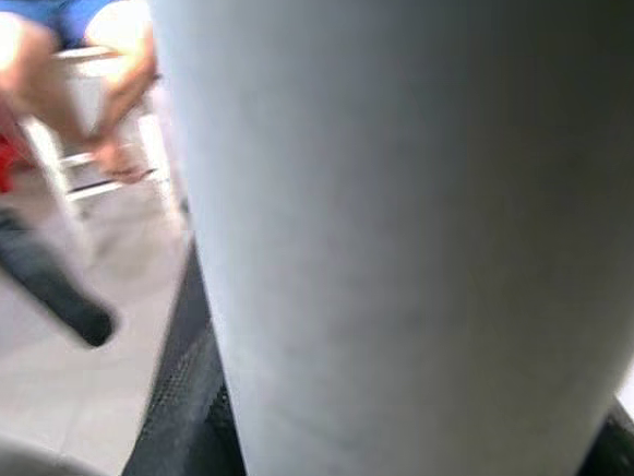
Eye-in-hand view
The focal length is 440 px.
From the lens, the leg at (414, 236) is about 42mm away.
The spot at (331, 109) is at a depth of 39mm.
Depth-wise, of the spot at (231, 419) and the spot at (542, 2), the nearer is the spot at (542, 2).
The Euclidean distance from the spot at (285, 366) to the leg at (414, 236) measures 24mm.
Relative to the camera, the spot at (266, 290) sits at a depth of 50mm.
